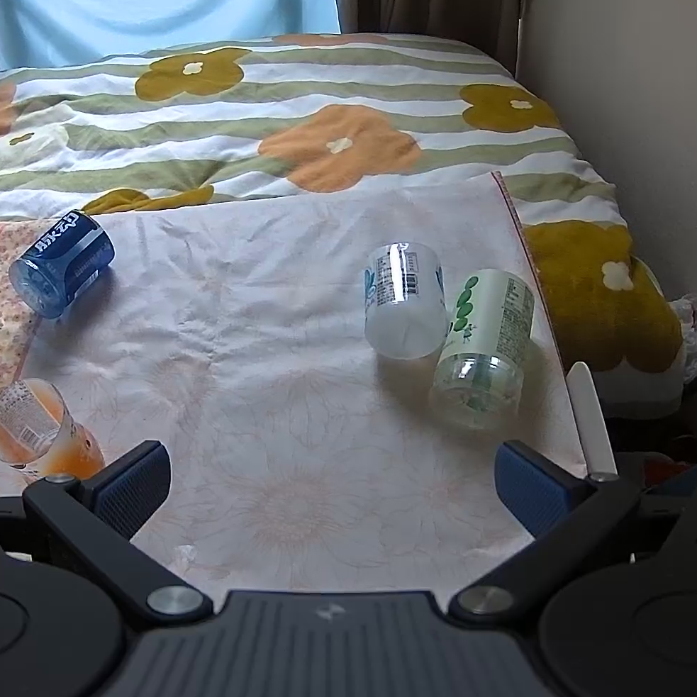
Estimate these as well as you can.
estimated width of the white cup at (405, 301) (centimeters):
5.8
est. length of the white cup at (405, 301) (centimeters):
9.1
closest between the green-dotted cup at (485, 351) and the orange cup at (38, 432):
orange cup
